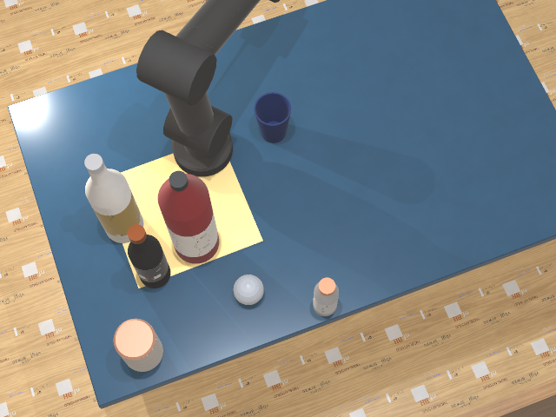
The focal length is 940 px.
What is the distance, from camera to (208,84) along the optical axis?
157.1 centimetres

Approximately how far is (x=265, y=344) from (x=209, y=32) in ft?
1.914

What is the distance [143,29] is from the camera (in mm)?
2815

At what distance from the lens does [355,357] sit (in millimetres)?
2445

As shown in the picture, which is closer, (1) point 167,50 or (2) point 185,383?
(1) point 167,50

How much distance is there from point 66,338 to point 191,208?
3.446 ft

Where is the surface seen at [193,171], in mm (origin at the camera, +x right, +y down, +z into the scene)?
(-166, -72, 1846)

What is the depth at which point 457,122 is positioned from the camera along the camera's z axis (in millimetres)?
1905

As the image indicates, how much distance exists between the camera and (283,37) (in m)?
1.984

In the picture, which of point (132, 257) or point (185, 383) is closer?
point (132, 257)

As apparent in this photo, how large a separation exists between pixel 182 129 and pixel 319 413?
0.981 meters

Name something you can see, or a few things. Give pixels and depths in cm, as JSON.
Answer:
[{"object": "bottle", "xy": [111, 199], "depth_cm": 163.6}]

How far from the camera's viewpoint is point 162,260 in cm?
169.6

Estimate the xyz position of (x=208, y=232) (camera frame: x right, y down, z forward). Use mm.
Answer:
(-124, 43, 1690)

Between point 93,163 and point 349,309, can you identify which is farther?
point 349,309

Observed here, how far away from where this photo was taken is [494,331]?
2464mm

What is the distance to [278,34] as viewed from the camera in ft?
6.521

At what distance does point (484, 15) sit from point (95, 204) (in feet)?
3.042
